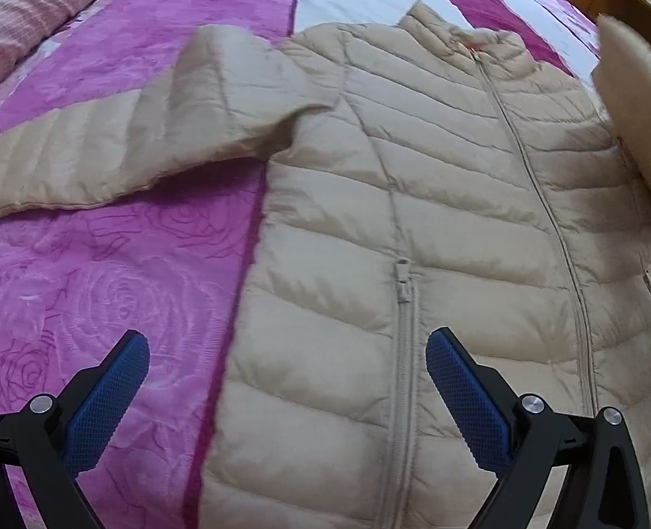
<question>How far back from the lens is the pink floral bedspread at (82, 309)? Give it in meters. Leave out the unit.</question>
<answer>0.165</answer>
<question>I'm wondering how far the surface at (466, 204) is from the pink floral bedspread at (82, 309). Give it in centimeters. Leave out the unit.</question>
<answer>25.5</answer>
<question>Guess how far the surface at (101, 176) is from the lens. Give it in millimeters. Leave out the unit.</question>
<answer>205</answer>
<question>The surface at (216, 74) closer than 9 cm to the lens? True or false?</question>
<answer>False.</answer>
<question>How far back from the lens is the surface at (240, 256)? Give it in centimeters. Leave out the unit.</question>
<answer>19.2</answer>
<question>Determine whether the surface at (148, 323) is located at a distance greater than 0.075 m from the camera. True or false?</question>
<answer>True.</answer>
